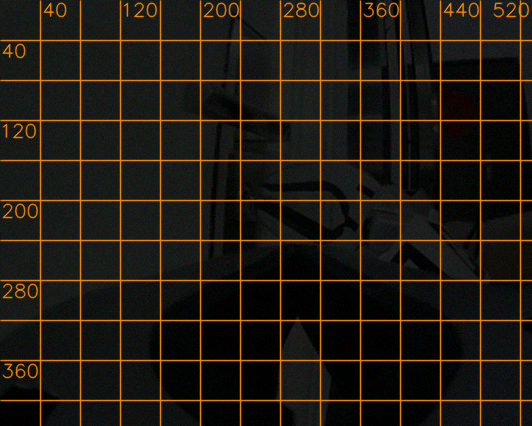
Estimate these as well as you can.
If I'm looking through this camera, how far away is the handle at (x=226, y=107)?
147 millimeters
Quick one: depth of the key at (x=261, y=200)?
247 millimeters
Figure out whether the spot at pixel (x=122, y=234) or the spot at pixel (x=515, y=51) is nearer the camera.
The spot at pixel (x=122, y=234)
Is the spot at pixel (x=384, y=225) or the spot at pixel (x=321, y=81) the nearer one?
The spot at pixel (x=384, y=225)
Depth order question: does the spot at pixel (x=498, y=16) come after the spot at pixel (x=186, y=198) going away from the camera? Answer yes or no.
Yes
